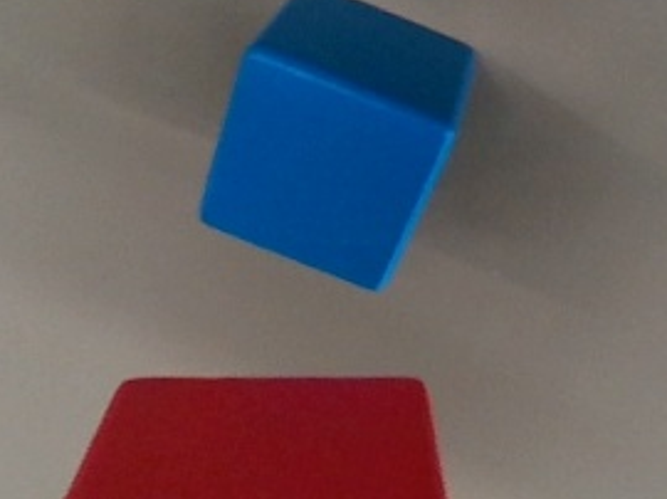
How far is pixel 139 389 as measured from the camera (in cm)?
15.2

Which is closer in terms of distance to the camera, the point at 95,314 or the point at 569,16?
the point at 569,16

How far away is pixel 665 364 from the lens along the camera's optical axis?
11.04 inches

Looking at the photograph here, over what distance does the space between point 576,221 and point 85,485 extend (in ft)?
0.569

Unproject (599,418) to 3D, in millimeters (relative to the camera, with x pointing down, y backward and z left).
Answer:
(53, -296, -82)

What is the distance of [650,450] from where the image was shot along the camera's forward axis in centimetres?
29.8

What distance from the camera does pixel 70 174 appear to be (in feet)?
0.955

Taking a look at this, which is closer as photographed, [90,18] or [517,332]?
[90,18]

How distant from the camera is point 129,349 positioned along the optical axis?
0.324 meters

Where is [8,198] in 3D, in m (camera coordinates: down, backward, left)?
(-0.016, -0.302, 0.102)

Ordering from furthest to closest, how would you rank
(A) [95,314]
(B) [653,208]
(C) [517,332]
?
(A) [95,314] → (C) [517,332] → (B) [653,208]

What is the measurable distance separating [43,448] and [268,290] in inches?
4.91

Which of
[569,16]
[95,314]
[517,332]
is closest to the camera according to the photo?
[569,16]

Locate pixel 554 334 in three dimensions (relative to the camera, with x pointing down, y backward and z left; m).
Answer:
(0.025, -0.283, -0.066)

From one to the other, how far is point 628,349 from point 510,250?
0.047 metres

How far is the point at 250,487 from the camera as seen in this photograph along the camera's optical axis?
124 mm

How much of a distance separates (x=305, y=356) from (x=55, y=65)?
11.7cm

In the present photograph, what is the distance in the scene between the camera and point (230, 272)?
0.977ft

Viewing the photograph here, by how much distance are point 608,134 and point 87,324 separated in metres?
0.180

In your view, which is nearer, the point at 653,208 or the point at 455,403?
the point at 653,208

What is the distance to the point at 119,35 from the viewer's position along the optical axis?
263 millimetres

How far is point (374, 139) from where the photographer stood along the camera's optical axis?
0.210 metres

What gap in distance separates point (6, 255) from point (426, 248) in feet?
0.457
